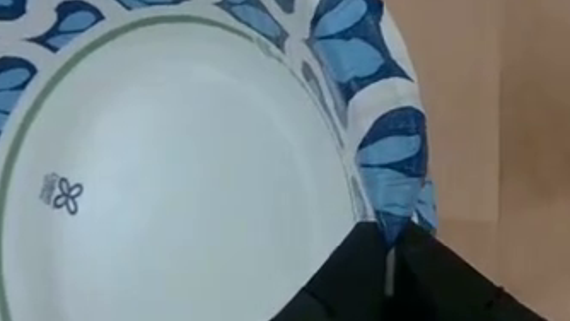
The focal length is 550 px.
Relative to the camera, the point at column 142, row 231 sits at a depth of 16.7 cm.
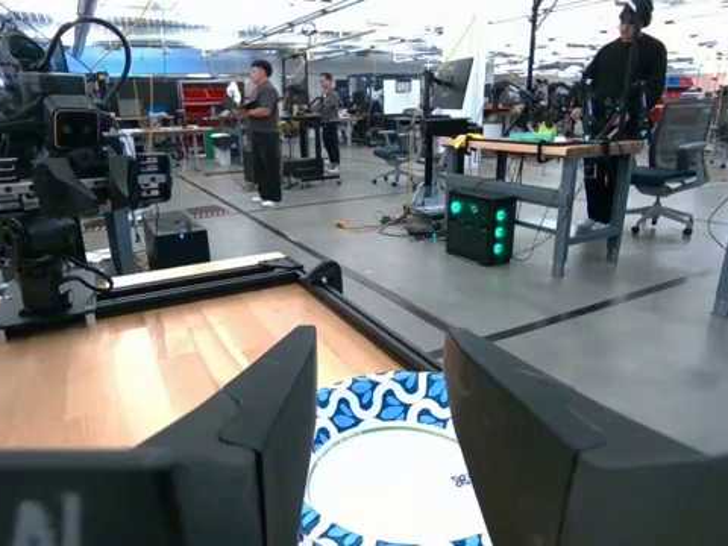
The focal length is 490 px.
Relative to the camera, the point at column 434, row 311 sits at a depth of 279.5 cm.
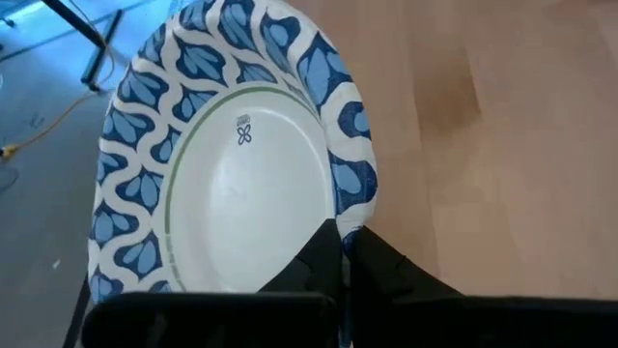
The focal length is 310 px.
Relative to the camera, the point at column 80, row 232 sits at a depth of 160.2 cm.
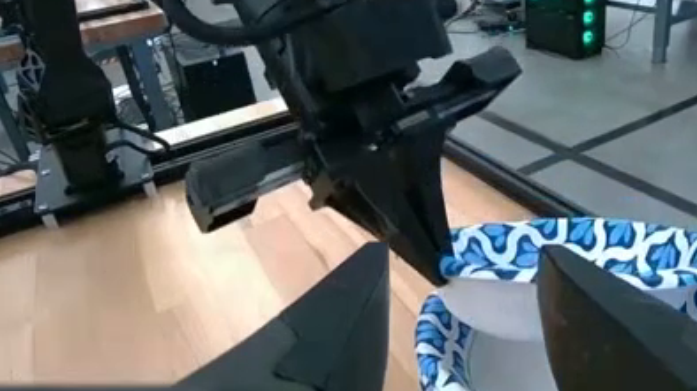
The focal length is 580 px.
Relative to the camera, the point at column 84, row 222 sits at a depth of 67.0 cm.
